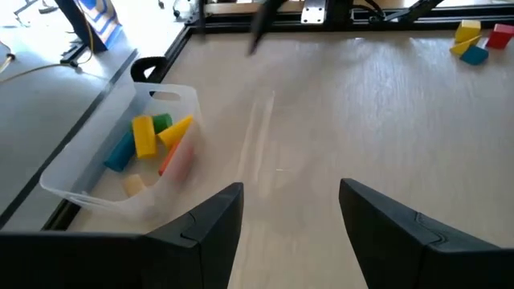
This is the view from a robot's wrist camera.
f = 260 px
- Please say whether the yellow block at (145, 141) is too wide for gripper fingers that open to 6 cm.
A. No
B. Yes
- A.
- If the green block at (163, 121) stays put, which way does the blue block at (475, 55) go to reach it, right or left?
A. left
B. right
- A.
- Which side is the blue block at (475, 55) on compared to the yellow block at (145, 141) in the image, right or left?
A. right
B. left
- A.
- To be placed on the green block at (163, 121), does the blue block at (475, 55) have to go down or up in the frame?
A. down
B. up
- A.
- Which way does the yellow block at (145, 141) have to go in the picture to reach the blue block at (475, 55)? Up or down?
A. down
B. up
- B.
